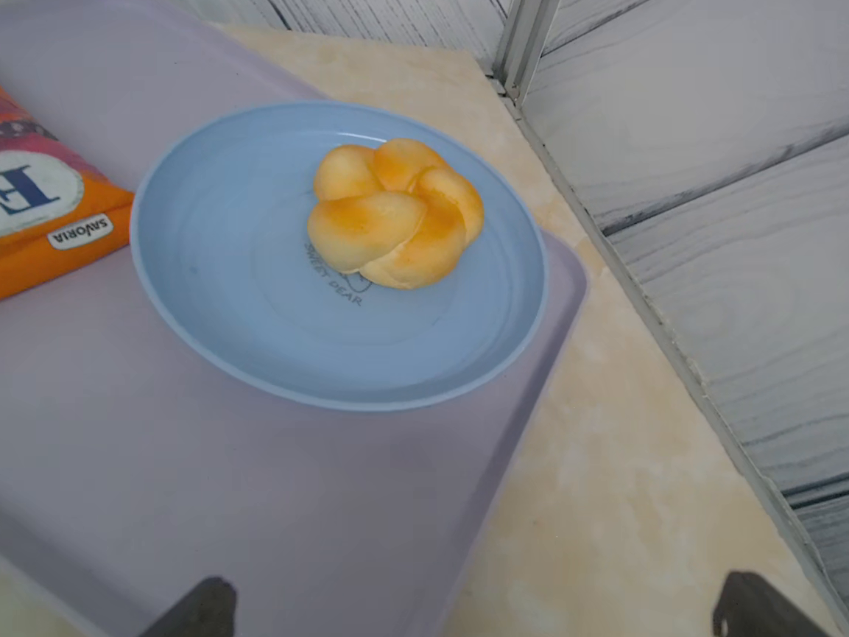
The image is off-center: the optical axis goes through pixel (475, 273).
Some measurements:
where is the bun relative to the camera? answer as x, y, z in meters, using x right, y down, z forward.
(-0.035, -0.036, 0.222)

